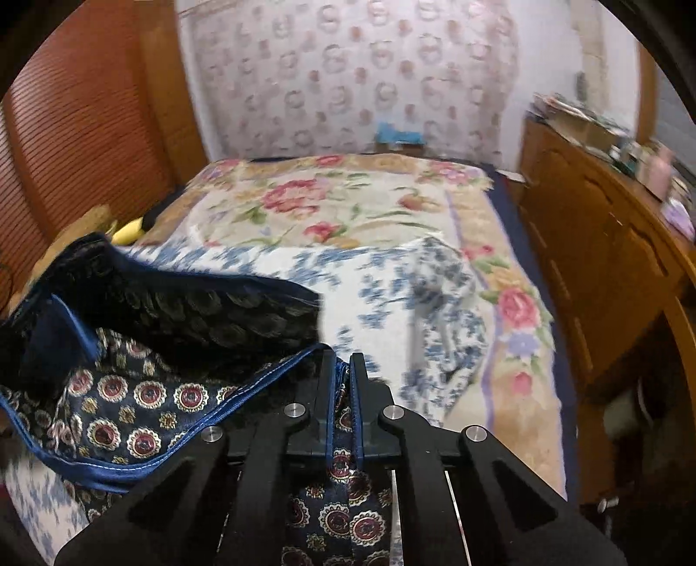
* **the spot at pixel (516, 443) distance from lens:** 0.30m
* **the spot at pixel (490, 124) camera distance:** 1.28m
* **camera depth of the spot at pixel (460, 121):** 1.33m
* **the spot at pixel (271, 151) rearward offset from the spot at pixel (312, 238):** 1.10m
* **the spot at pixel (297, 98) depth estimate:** 1.48m
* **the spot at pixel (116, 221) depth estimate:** 0.77m
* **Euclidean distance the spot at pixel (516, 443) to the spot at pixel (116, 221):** 1.36m
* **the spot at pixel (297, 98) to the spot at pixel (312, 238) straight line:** 1.41m
